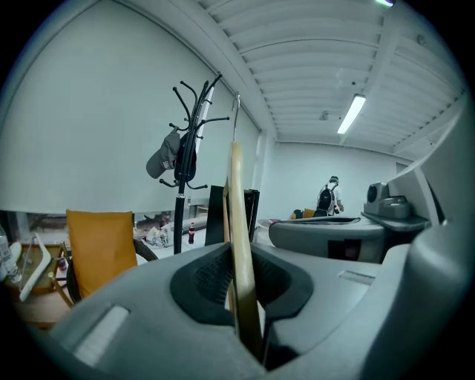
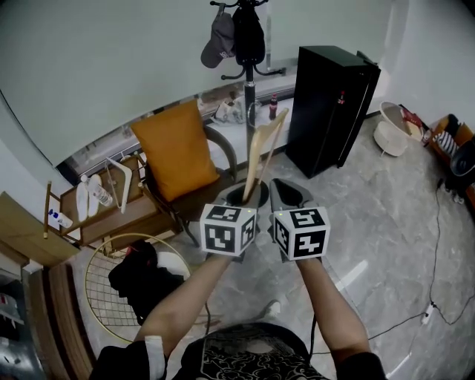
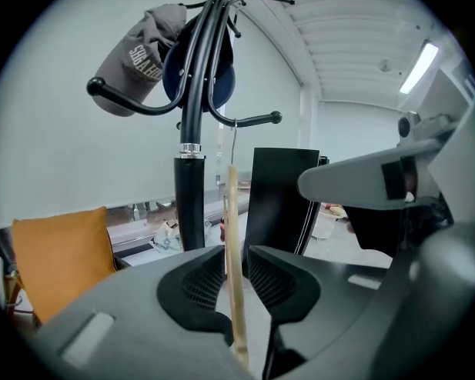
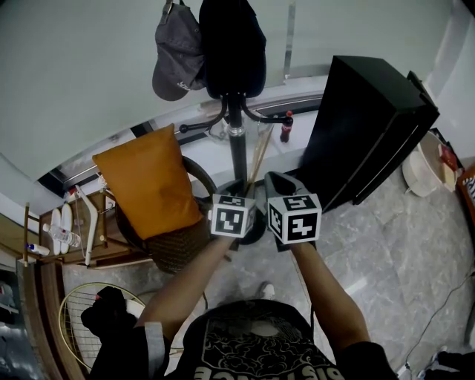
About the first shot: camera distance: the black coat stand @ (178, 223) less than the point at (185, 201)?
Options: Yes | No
Yes

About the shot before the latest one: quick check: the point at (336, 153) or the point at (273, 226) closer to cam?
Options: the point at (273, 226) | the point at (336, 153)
the point at (273, 226)

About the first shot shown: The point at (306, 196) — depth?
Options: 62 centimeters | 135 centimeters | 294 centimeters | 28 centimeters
294 centimeters

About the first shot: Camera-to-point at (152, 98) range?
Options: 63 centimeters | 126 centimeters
63 centimeters

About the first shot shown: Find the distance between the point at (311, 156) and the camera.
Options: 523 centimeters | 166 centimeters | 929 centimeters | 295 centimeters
295 centimeters

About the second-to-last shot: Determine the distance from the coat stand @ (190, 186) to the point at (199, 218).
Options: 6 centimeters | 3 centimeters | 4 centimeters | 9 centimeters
6 centimeters

